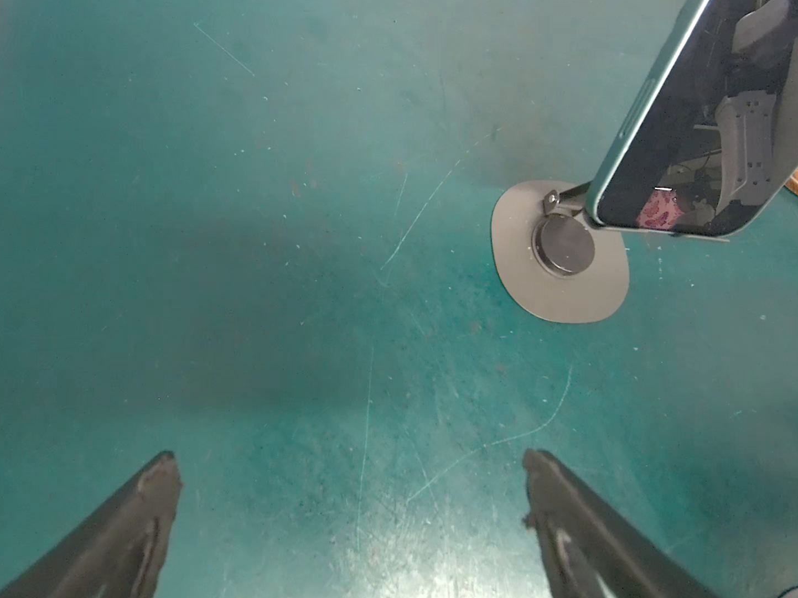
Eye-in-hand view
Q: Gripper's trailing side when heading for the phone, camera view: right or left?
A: Left
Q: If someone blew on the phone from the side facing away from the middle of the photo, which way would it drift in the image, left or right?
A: Left
